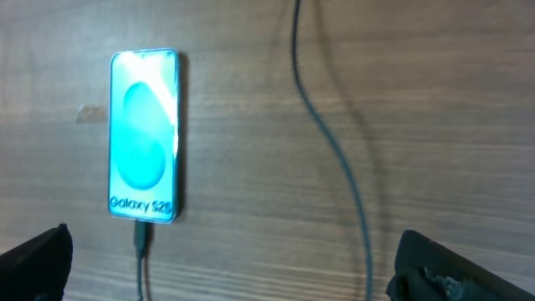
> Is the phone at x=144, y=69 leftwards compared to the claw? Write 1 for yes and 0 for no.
1
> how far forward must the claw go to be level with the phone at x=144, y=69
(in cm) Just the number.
21.5
